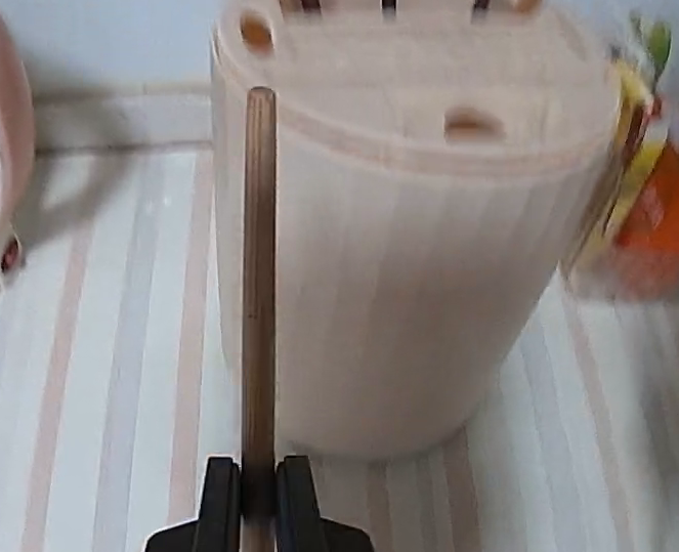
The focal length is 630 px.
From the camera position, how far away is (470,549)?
1.012 ft

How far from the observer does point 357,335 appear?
23.4 cm

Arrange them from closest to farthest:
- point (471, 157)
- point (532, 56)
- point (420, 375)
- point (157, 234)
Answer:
1. point (471, 157)
2. point (532, 56)
3. point (420, 375)
4. point (157, 234)

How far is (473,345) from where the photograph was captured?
250mm

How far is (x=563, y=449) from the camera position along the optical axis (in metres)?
0.348

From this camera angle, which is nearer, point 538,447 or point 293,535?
point 293,535

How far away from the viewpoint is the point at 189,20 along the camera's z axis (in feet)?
1.283

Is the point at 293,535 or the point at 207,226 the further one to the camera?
the point at 207,226

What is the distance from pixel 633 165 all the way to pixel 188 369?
0.937 feet

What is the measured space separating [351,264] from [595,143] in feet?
0.292

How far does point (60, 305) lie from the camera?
37.2 centimetres

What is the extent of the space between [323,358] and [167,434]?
128 millimetres

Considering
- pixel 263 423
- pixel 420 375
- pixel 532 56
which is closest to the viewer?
pixel 263 423

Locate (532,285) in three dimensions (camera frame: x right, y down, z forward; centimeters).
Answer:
(7.4, 0.3, 23.5)

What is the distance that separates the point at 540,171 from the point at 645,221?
0.246 m

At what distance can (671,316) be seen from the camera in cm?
41.4

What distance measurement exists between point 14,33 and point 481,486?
0.419 meters

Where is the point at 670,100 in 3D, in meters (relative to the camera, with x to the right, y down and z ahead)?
(0.222, -0.116, 0.367)

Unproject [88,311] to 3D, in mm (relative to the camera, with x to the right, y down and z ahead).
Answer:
(-156, 22, 372)

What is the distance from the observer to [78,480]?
0.308 m

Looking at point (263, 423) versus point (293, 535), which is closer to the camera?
point (293, 535)

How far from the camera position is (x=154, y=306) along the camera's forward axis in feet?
1.243

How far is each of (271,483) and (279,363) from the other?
14.5 cm
